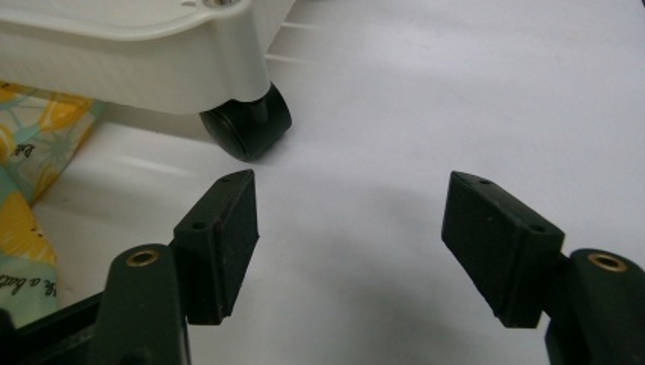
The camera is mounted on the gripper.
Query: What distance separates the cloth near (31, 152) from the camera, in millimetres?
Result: It's about 148 mm away.
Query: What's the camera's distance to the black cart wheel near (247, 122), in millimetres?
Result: Looks like 138 mm.
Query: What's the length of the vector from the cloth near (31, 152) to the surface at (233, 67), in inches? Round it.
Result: Around 4 in.
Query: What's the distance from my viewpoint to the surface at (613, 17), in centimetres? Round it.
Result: Looks like 20 cm.
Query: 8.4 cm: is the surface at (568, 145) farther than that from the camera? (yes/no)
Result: yes
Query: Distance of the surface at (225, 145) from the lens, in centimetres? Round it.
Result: Its depth is about 15 cm.
